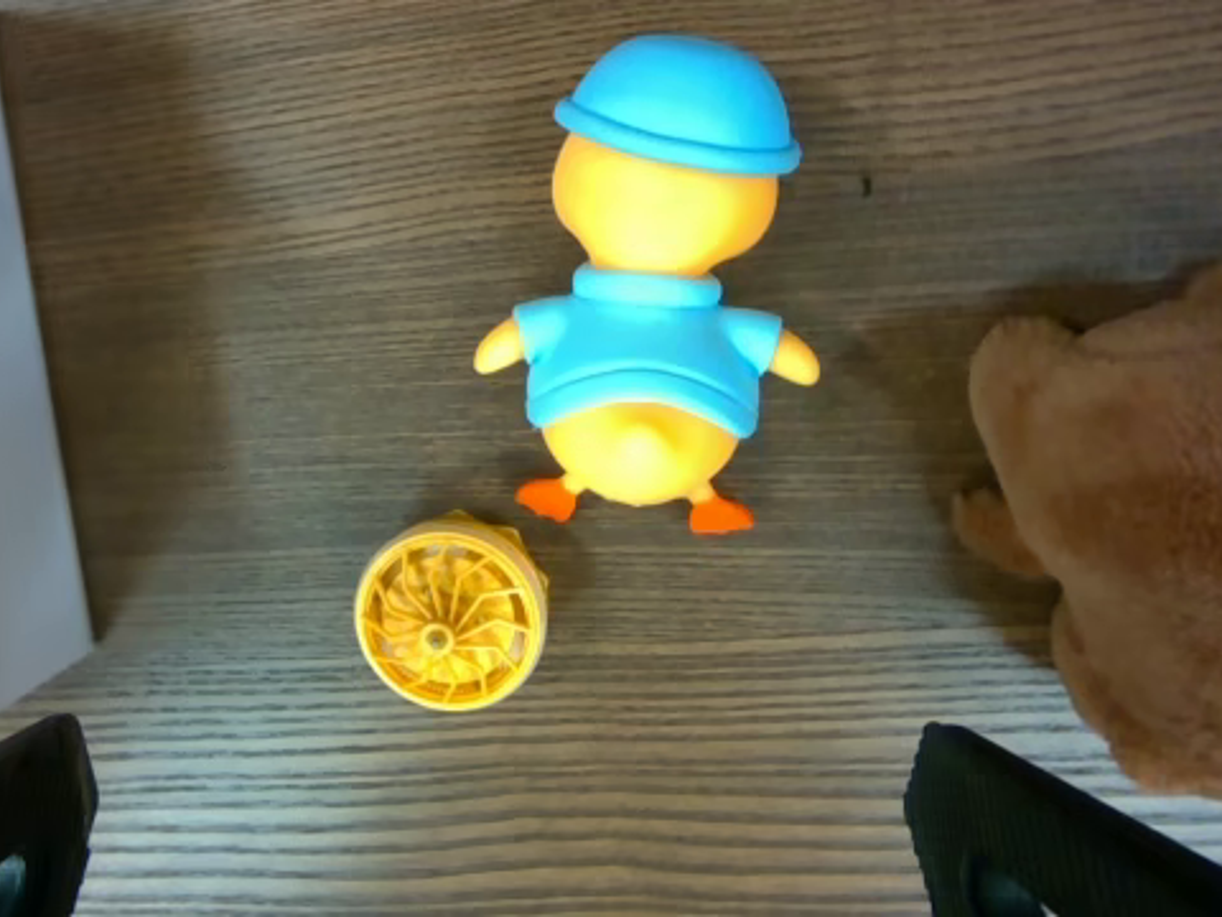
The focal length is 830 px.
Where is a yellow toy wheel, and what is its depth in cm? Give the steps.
Location: (454, 584)
Endpoints: (403, 533), (503, 695)
Apparent size = sqrt((503 - 403)**2 + (695 - 533)**2) = 190 px
Physical size ~ 5.1 cm
Distance = focal length * physical size / apparent size = 830 * 5.1 / 190 = 22.3 cm
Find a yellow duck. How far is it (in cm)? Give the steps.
Location: (647, 357)
Endpoints: (604, 495), (748, 57)
Apparent size = sqrt((748 - 604)**2 + (495 - 57)**2) = 461 px
Physical size ~ 9.8 cm
Distance = focal length * physical size / apparent size = 830 * 9.8 / 461 = 17.6 cm
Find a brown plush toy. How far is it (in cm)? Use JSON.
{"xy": [1151, 419], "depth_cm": 15.0}
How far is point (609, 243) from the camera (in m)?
0.186
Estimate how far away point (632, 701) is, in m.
0.240
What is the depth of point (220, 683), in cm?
25.7
